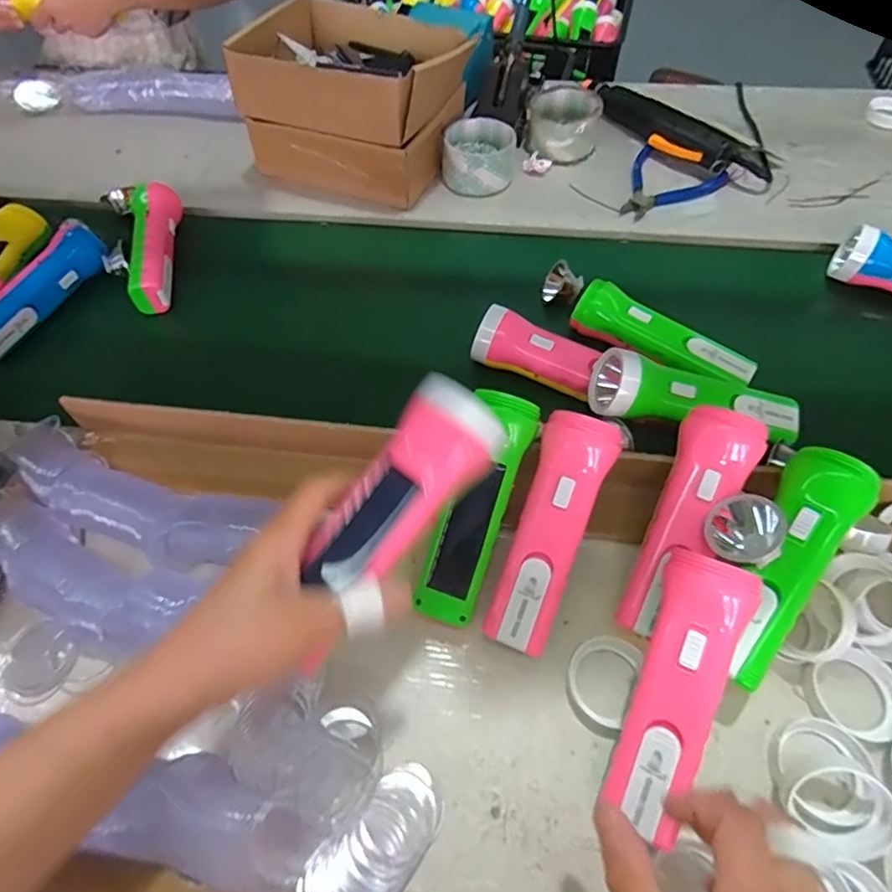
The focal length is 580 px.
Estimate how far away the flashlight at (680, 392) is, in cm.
45.7
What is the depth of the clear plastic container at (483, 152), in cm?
68.2
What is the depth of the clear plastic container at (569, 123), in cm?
71.1
